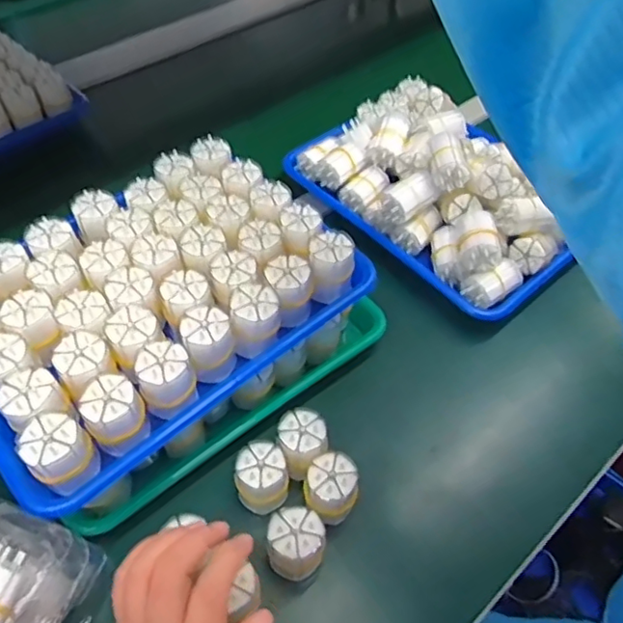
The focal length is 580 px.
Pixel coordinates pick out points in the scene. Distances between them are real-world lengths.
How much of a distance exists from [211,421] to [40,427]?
0.540ft

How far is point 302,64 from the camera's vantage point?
0.80 metres

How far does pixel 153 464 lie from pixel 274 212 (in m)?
0.24

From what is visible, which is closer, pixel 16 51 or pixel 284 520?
pixel 284 520

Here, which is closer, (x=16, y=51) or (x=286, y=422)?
(x=286, y=422)

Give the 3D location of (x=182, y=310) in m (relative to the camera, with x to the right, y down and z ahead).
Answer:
(-0.100, -0.001, 0.450)

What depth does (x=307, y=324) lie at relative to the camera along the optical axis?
1.673 ft

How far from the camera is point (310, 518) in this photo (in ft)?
1.38

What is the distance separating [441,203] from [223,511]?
40.3cm

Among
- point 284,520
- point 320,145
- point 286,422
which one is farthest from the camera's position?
point 320,145

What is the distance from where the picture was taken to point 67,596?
0.40m

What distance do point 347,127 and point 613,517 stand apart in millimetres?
598

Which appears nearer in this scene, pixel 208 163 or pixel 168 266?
pixel 168 266

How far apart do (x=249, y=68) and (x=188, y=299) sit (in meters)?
0.49

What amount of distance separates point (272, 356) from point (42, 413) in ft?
0.60

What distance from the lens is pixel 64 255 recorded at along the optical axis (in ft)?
1.56

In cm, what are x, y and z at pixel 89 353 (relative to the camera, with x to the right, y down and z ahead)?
(-16.0, 3.0, 41.8)

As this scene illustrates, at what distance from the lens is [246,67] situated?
809mm

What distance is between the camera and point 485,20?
228mm

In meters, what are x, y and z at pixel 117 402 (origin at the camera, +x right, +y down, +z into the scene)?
(-0.132, 0.062, 0.395)

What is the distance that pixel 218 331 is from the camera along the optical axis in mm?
435

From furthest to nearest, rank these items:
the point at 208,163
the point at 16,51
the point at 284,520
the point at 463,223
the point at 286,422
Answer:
the point at 16,51 > the point at 463,223 > the point at 208,163 > the point at 286,422 > the point at 284,520

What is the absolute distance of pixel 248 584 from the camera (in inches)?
15.52
